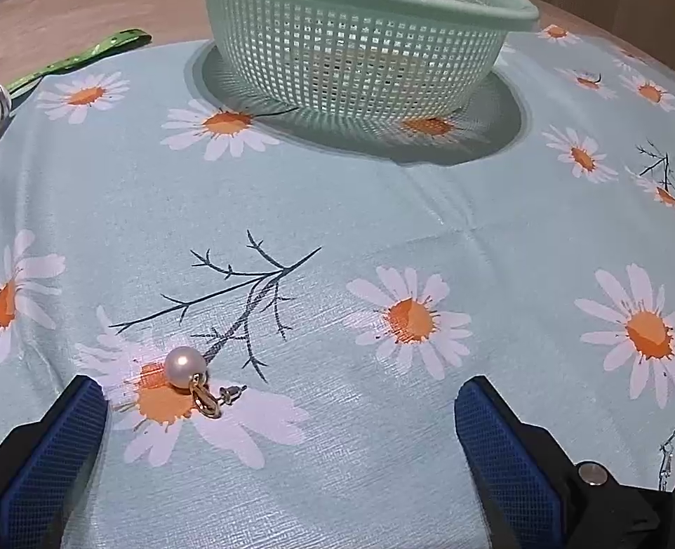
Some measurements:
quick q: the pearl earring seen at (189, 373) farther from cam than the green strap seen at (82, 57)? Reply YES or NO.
NO
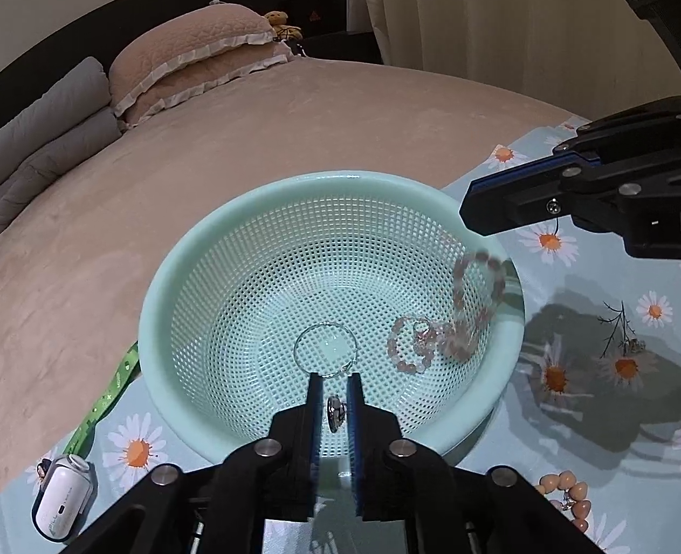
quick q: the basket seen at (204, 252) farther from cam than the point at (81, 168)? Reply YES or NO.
NO
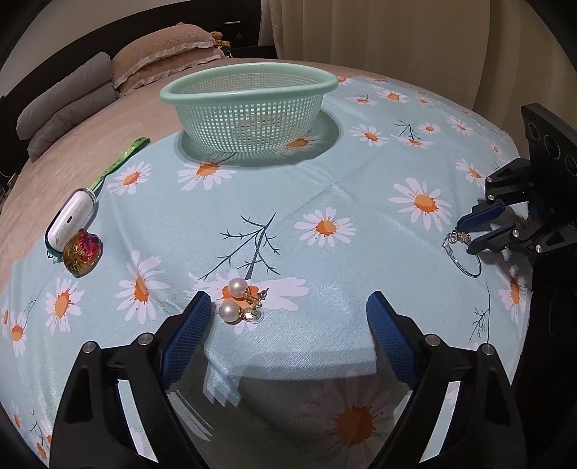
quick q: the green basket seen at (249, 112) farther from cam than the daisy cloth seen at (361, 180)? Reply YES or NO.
NO
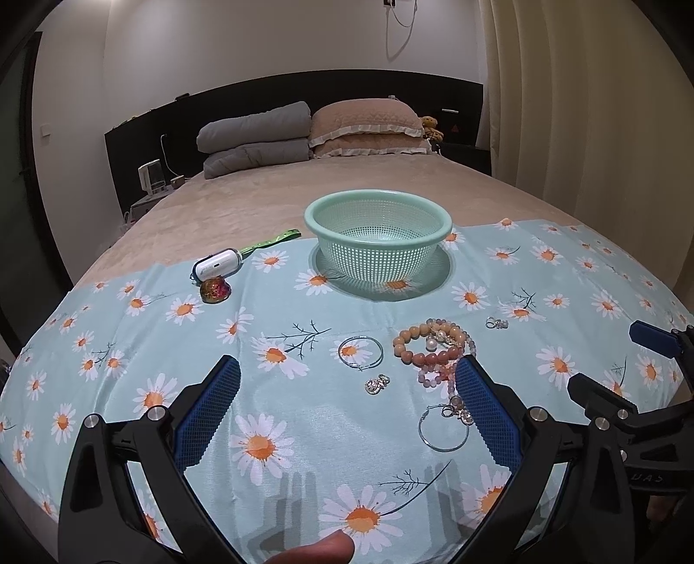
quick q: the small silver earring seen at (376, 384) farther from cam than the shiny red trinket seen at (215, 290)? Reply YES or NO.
NO
